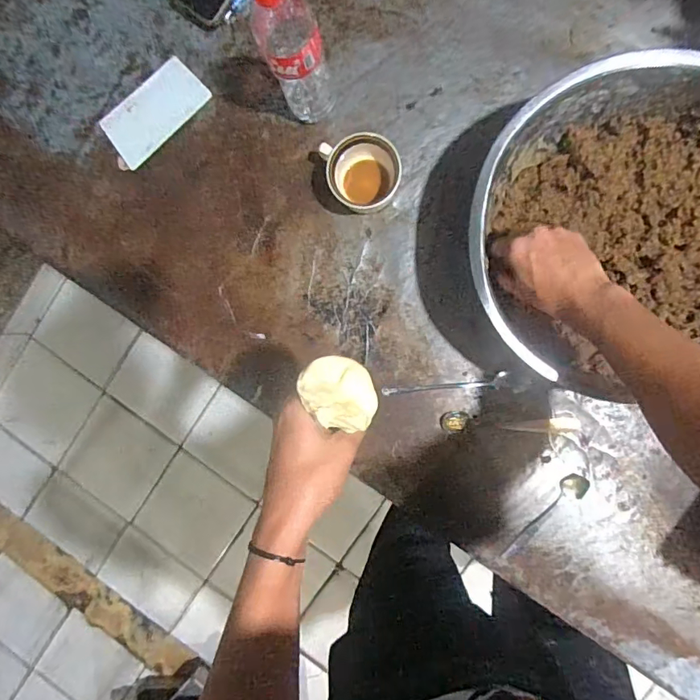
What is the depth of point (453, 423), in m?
0.632
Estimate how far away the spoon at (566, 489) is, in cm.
61.8
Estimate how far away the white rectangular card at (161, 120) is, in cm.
66.3
